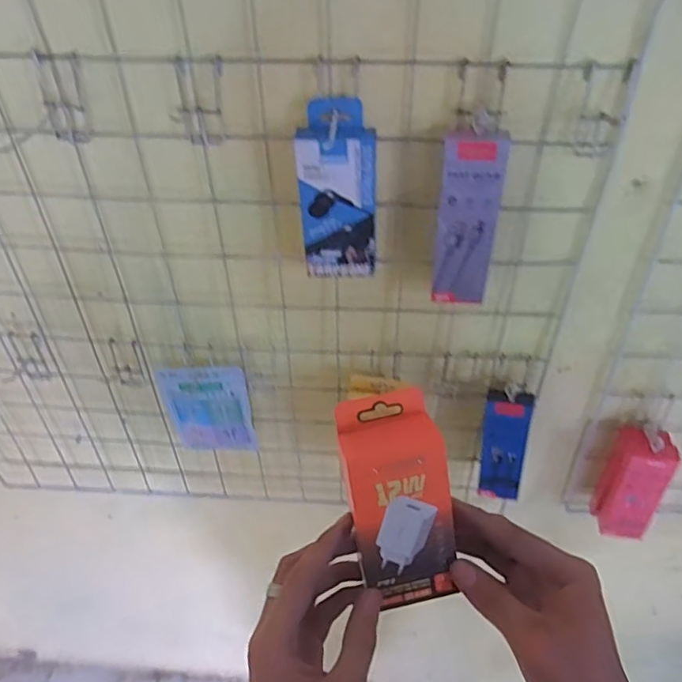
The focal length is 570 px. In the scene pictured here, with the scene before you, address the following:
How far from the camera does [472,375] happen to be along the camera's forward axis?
0.645 metres

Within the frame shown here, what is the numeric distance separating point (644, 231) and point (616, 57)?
151mm

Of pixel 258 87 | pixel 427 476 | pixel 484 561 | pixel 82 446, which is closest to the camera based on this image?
pixel 427 476

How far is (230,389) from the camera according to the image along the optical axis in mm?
665

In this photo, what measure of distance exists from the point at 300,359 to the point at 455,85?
31.7 cm

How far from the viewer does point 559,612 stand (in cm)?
30.4

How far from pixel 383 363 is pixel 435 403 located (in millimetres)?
89

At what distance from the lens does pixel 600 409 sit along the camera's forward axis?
0.664 m

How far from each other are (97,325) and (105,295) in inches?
1.75

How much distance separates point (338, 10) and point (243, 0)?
70mm

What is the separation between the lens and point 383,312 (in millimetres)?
616

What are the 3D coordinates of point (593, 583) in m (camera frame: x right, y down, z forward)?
(0.147, 0.142, 0.318)

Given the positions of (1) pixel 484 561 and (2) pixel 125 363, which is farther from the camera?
(2) pixel 125 363

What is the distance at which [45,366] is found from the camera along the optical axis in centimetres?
69.2

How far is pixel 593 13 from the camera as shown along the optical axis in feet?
1.426

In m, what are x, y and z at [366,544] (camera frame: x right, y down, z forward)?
(0.014, 0.118, 0.315)

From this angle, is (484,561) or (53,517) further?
(53,517)

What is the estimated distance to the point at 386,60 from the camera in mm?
466

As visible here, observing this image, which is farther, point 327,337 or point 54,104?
point 327,337

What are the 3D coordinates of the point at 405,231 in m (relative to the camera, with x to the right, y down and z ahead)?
(0.060, -0.099, 0.547)

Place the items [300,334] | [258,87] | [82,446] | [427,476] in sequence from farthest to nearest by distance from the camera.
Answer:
[82,446]
[300,334]
[258,87]
[427,476]

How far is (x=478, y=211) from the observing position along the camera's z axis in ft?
1.614

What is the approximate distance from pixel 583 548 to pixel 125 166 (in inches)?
35.93
